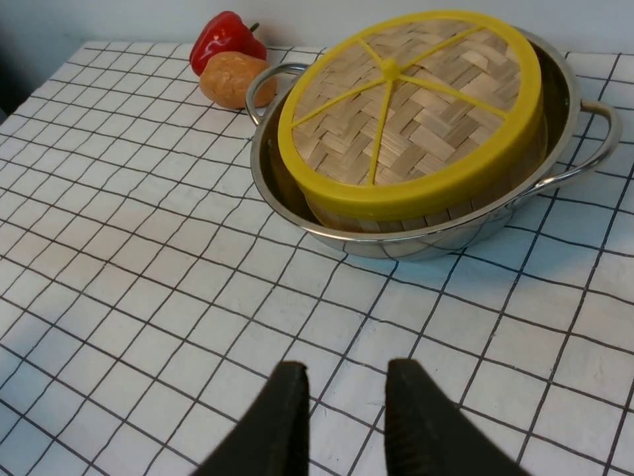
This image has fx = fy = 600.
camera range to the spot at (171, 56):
863 mm
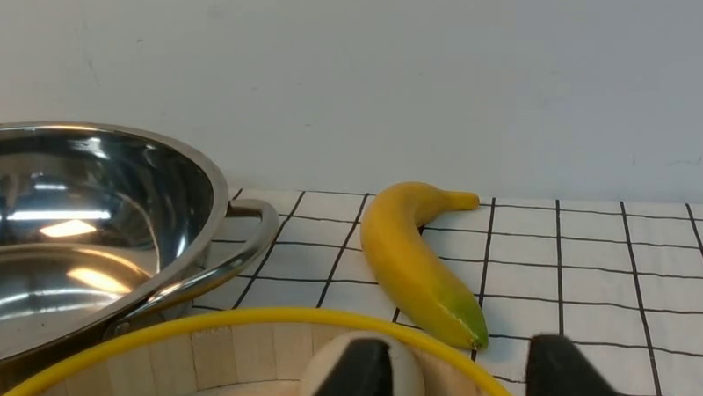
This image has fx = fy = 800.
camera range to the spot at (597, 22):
533 mm
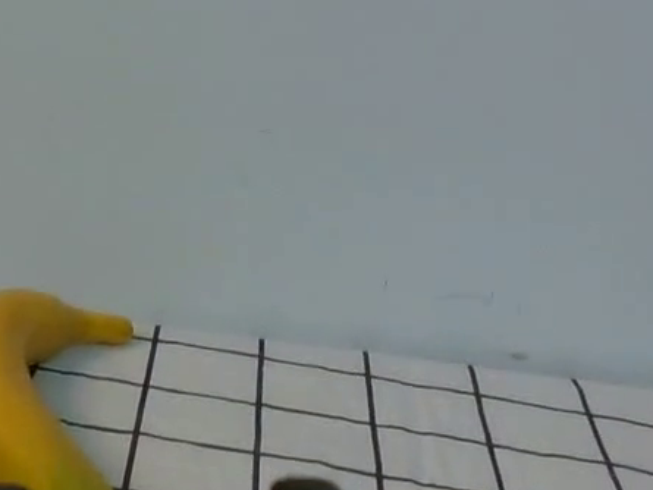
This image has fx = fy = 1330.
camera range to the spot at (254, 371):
577 mm
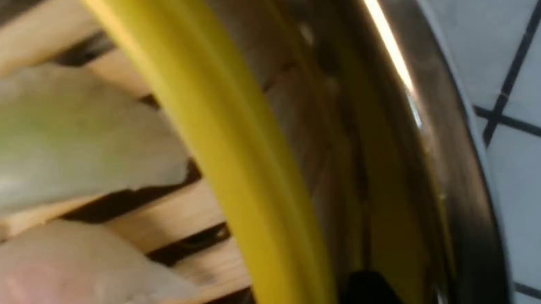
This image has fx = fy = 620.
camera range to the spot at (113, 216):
104 mm
